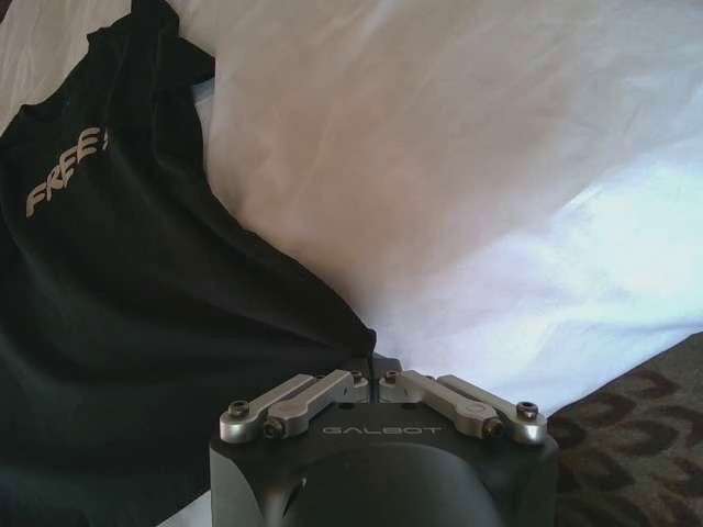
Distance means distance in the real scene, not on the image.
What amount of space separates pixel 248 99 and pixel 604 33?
0.258 meters

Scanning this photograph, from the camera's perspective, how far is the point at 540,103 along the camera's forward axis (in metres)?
0.231

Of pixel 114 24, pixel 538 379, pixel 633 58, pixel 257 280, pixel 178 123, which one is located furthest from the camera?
pixel 114 24

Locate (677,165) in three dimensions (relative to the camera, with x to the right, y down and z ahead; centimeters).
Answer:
(16.8, -5.2, 21.7)

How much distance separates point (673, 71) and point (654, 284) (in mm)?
113

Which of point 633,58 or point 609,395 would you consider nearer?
point 633,58

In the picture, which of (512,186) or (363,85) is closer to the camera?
(512,186)

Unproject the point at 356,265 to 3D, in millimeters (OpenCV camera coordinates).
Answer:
(6, -1, 265)

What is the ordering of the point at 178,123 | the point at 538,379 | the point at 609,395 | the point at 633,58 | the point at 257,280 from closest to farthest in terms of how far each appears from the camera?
the point at 633,58 < the point at 538,379 < the point at 257,280 < the point at 178,123 < the point at 609,395

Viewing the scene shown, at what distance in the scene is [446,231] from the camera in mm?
245

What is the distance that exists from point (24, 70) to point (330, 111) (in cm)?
86.8

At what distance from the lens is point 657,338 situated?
259 mm

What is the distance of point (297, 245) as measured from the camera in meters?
0.289

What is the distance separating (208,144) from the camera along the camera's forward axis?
0.389 metres

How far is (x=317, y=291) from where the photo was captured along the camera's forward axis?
274 mm

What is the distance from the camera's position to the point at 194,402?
0.305m

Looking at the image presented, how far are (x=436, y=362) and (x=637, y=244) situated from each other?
0.412 ft

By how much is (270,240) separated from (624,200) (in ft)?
0.710

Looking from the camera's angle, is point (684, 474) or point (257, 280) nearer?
point (257, 280)

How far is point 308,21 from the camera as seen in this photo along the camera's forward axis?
0.343m

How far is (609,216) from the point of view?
0.223 metres

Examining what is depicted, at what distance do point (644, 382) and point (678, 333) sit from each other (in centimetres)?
76.4

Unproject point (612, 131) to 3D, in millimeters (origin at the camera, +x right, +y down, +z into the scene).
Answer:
(138, -70, 221)
